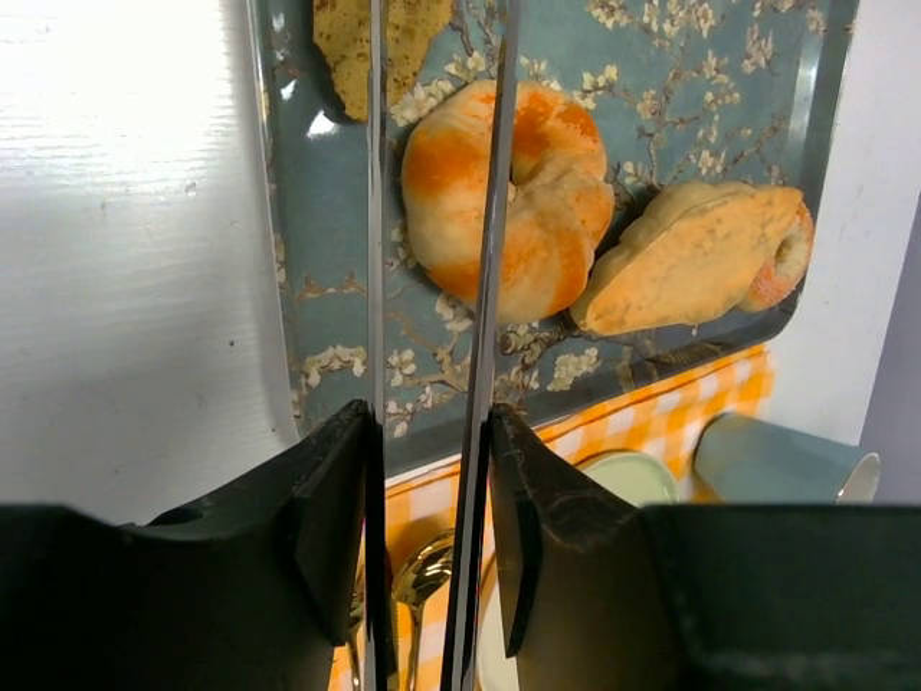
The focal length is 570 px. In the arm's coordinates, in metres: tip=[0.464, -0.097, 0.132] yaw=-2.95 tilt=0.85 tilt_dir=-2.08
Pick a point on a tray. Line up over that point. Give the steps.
Tray: pixel (717, 89)
Going straight down, the gripper lands at: (282, 334)
Offset right in the picture ~ 0.294 m
Offset up in the picture ~ 0.121 m
Picture right, in the arm's axes = (cos(yaw), sin(yaw)) = (cos(-2.95), sin(-2.95)) = (-0.982, -0.190)
Picture up, in the arm's axes = (-sin(yaw), cos(yaw)) = (0.190, -0.982)
Move = offset right * picture right + offset up * picture up = 0.294 * (-0.982, -0.190) + 0.121 * (0.190, -0.982) = (-0.266, -0.175) m
New position = tip + move = (0.464, -0.097) + (-0.266, -0.175) = (0.198, -0.272) m
Length of the move = sqrt((-0.266)**2 + (-0.175)**2) = 0.318 m
Lined up already (within 0.02 m)? 0.318 >= 0.02, so no
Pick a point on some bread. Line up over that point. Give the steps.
Bread: pixel (685, 262)
Going straight down, the gripper lands at: (282, 334)
Offset right in the picture ~ 0.215 m
Offset up in the picture ~ 0.019 m
Picture right, in the arm's axes = (cos(yaw), sin(yaw)) = (cos(-2.95), sin(-2.95)) = (-0.982, -0.190)
Picture up, in the arm's axes = (-sin(yaw), cos(yaw)) = (0.190, -0.982)
Move = offset right * picture right + offset up * picture up = 0.215 * (-0.982, -0.190) + 0.019 * (0.190, -0.982) = (-0.208, -0.060) m
New position = tip + move = (0.464, -0.097) + (-0.208, -0.060) = (0.256, -0.157) m
Length of the move = sqrt((-0.208)**2 + (-0.060)**2) = 0.216 m
Lined up already (within 0.02 m)? 0.216 >= 0.02, so no
